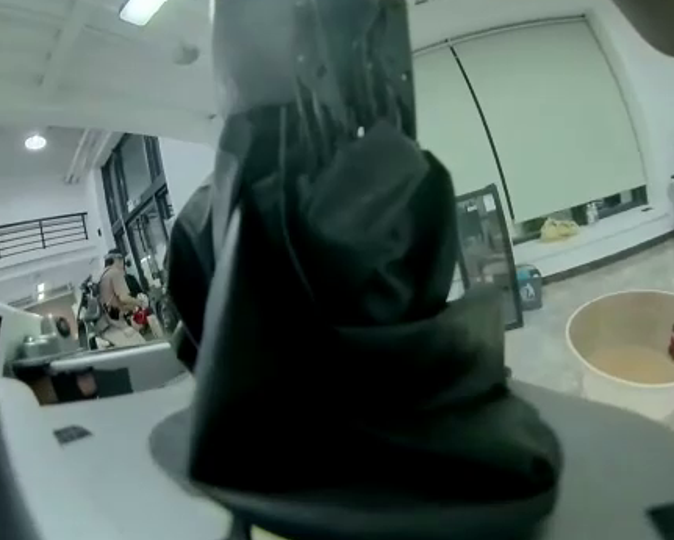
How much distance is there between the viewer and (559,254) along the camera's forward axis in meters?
1.67

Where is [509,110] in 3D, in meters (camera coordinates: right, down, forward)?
(1.648, -1.511, 1.638)

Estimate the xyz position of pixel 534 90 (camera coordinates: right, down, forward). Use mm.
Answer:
(1912, -1720, 1468)

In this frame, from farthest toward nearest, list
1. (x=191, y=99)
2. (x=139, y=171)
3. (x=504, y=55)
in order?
(x=139, y=171) → (x=191, y=99) → (x=504, y=55)

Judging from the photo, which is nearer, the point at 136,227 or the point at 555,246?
the point at 555,246

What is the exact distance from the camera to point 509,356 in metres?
1.27

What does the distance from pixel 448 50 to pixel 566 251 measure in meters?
2.30

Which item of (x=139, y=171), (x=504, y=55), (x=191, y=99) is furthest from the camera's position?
(x=139, y=171)

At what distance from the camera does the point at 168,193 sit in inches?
145.08

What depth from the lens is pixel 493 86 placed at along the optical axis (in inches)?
63.78

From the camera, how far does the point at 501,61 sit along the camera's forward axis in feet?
4.91

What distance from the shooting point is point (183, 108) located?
6.804ft

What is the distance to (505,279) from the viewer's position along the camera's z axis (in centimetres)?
141.3

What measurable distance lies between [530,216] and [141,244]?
641.3 centimetres

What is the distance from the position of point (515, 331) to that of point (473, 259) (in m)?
0.65

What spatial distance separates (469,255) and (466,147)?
121.8cm

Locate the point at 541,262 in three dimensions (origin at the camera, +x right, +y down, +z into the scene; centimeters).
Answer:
(188.9, -3.9, 174.9)

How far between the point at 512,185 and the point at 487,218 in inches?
37.84

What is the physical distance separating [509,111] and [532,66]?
0.61m

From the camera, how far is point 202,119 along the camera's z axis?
2361 mm

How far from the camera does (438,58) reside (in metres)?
1.72

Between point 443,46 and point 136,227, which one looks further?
point 136,227

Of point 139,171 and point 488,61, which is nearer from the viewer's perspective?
point 488,61
